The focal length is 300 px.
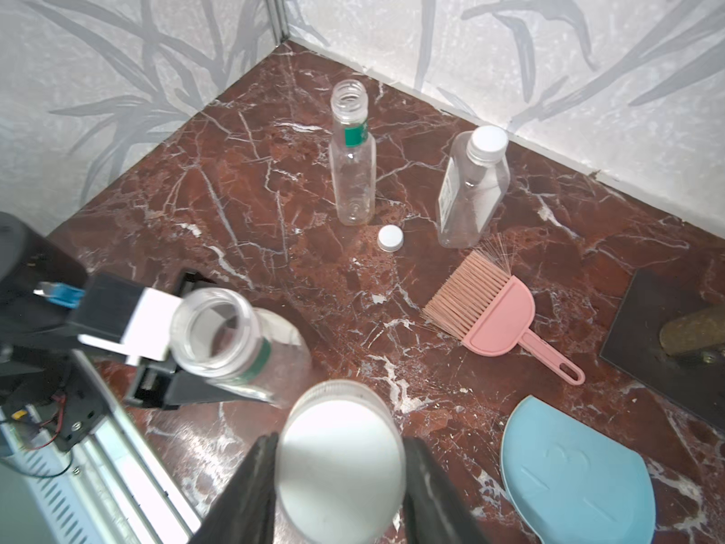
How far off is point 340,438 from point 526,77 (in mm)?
621

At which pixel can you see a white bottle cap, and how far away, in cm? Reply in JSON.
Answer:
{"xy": [337, 470], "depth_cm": 8.9}

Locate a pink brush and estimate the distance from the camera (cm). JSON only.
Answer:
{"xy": [491, 311], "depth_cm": 43.6}

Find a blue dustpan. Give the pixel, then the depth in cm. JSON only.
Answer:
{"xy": [576, 475], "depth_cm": 36.5}

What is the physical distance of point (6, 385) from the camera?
0.320m

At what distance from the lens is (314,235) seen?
501 millimetres

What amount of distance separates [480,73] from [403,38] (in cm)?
16.4

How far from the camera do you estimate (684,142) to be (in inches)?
18.58

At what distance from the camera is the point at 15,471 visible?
1.187ft

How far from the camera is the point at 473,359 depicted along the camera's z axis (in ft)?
1.373

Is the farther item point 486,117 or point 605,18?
point 486,117

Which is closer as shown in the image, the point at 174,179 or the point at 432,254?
the point at 432,254

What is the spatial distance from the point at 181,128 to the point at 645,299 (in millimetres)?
845

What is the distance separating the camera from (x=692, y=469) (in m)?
0.370

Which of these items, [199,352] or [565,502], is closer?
[199,352]

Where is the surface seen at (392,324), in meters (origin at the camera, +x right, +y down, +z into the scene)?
(0.040, 0.070, 0.439)

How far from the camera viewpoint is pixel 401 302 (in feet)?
1.480

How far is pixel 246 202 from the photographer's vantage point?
532 mm

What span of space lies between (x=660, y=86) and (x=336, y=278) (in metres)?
0.499

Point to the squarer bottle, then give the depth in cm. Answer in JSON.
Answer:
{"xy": [475, 184], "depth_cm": 37.2}

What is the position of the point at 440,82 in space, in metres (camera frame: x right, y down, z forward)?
(0.150, -0.348, 0.621)
